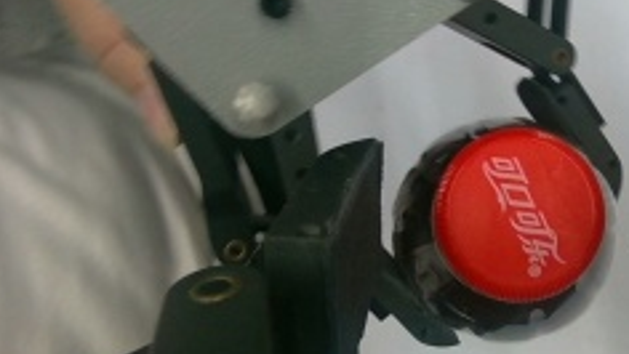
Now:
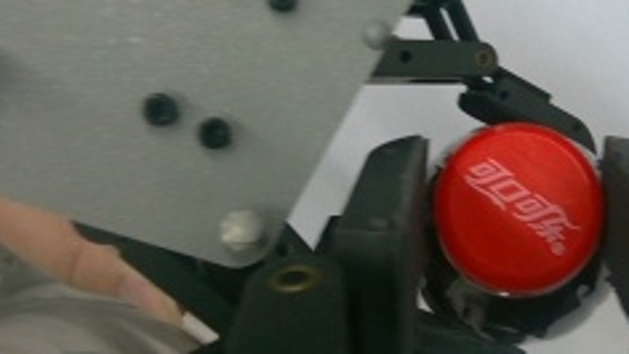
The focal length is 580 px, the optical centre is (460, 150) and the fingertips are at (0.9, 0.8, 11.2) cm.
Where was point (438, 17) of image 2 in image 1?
out of view
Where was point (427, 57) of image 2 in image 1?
[510, 29]
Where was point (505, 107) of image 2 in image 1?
[557, 112]
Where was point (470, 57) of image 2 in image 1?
[549, 49]
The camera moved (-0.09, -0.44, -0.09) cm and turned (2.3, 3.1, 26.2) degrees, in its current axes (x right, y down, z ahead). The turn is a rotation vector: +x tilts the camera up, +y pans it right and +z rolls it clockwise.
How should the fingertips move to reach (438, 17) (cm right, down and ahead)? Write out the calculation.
Same point in image 1: out of view, so can't triangulate
Estimated depth ≈ 19.3 cm
Right of the camera = (x − centre x) × depth / focal length = (438 − 460) × 19.3 / 580 = -0.7 cm
Down from the camera = (y − centre y) × depth / focal length = (17 − 150) × 19.3 / 580 = -4.4 cm
Offset = (right, down, depth) − fingertips = (-0.7, -4.4, 19.3) − (0.9, 0.8, 11.2) = (-1.6, -5.2, 8.1) cm
Is that point where the fingertips would close? no
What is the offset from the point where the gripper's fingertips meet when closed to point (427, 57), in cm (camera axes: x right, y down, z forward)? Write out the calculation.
Same point in image 1: (510, 29)
Lens distortion: small
Without the rotation = (510, 29) rotated by (-2.3, -3.1, -26.2) degrees = (427, 50)
Shift in y = 50 − 57 = -7 px, too small to triangulate
Estimated depth ≈ 17.3 cm
Right of the camera = (x − centre x) × depth / focal length = (427 − 460) × 17.3 / 580 = -1.0 cm
Down from the camera = (y − centre y) × depth / focal length = (57 − 150) × 17.3 / 580 = -2.8 cm
Offset = (right, down, depth) − fingertips = (-1.0, -2.8, 17.3) − (0.9, 0.8, 11.2) = (-1.9, -3.6, 6.1) cm
Is that point where the fingertips would close? no
